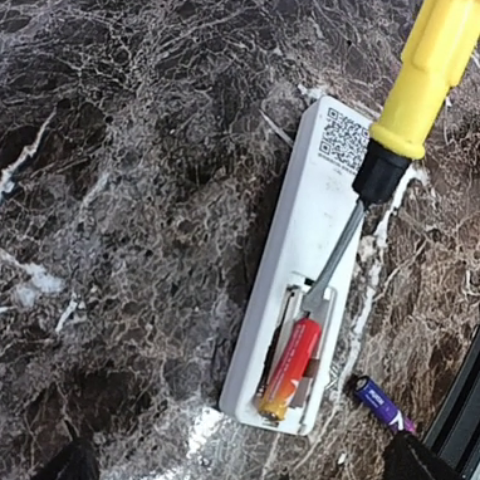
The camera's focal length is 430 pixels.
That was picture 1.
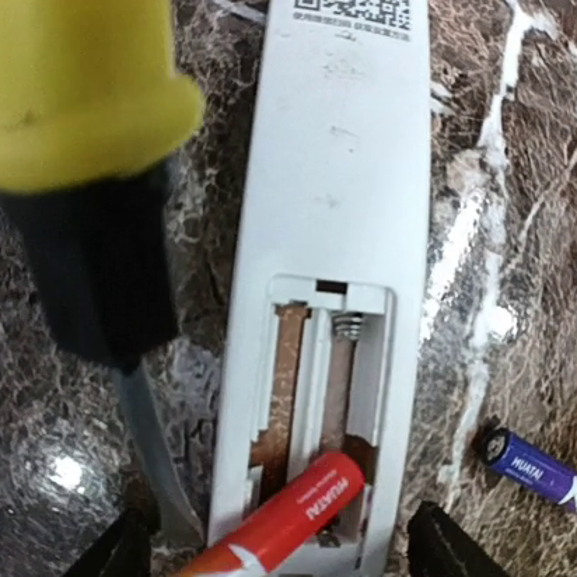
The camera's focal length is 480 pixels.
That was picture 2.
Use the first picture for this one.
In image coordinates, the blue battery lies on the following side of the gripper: right.
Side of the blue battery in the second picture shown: right.
